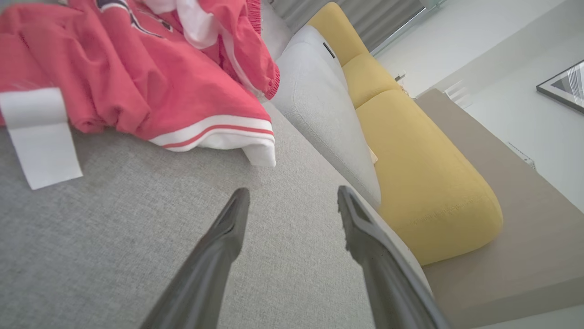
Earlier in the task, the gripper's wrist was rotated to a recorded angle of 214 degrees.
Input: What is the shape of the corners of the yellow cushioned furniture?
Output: The corners of the yellow cushioned furniture are rounded.
Input: Depth reading at the garment at 150,86 in centimetres? Roughly is fine.
Output: 15 cm.
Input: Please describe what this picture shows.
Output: A two-fingered gripper is positioned over a grey fabric surface with crumpled red and white clothing on it, while yellow and grey cushioned furniture and a framed picture on a wall appear beyond.
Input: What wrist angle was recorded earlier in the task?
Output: 214 degrees
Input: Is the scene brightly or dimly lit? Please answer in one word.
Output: Brightly
